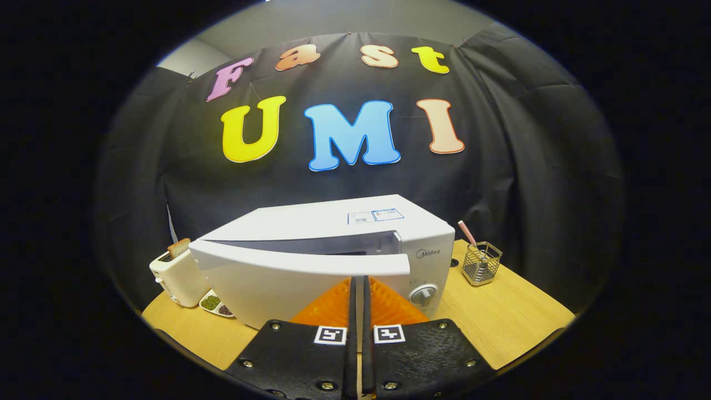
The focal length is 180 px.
Query: At what distance from the camera does point (381, 94) appear?
(A) 59.8 centimeters
(B) 41.3 centimeters
(C) 19.7 centimeters
(D) 28.5 centimeters
Result: (A) 59.8 centimeters
Query: Between the striped straw at (466, 232) and point (311, 237), what's the distance?
(A) 58.4 centimeters
(B) 39.0 centimeters
(C) 26.1 centimeters
Result: (B) 39.0 centimeters
Query: The striped straw at (466, 232) and point (311, 237): which of them is farther from the lens?
(A) the striped straw at (466, 232)
(B) point (311, 237)
Result: (A) the striped straw at (466, 232)
Query: What is the Euclidean distance between point (296, 127) and point (381, 94)?
(A) 134.4 centimeters
(B) 19.5 centimeters
(C) 37.1 centimeters
(D) 70.6 centimeters
Result: (C) 37.1 centimeters
Query: Which of point (239, 295) and point (490, 170) is at the front, depth-wise?
(A) point (239, 295)
(B) point (490, 170)
Result: (A) point (239, 295)
Query: Range to point (296, 127)?
(A) 183.9 centimeters
(B) 32.8 centimeters
(C) 103.6 centimeters
(D) 58.3 centimeters
Result: (D) 58.3 centimeters
